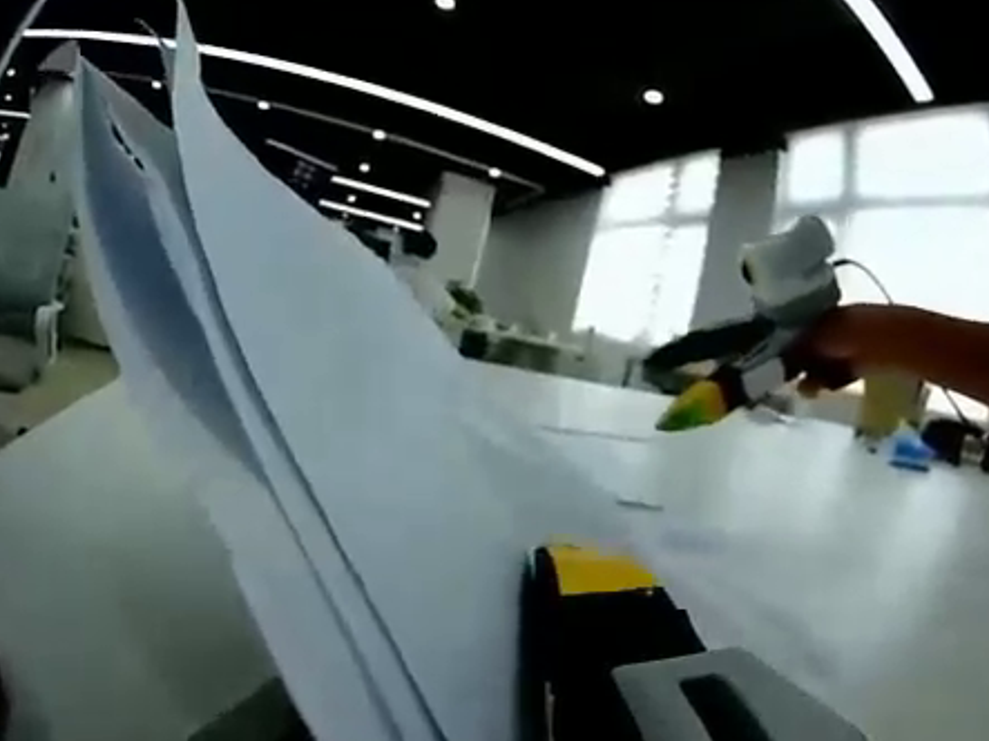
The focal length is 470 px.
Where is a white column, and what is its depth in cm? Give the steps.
Pixel: (461, 217)
Edge pixels: (429, 222), (485, 236)
Size in the image = √((485 - 429)² + (236 - 222)²) = 58 px
True size ≈ 78.5 cm
Depth = focal length · true size / size in the image = 470 · 78.5 / 58 = 636.1 cm
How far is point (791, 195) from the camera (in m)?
2.860
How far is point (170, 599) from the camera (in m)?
0.108
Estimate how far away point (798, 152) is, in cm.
284.2
